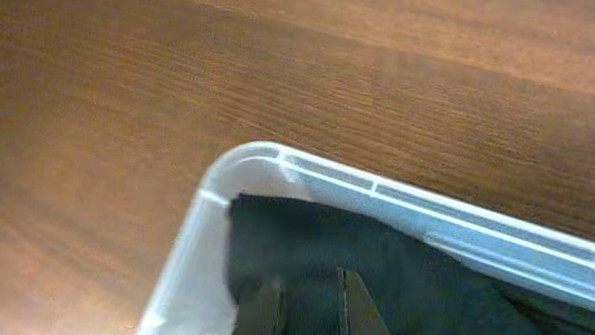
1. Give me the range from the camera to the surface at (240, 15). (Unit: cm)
About 38.0 centimeters
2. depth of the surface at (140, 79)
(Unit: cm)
About 38.4 centimeters
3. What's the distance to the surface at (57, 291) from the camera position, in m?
About 0.338 meters
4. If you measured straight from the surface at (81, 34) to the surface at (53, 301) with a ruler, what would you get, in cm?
About 26.6 centimeters
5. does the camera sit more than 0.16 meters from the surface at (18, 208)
Yes
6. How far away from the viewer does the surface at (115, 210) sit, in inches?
About 13.7 inches
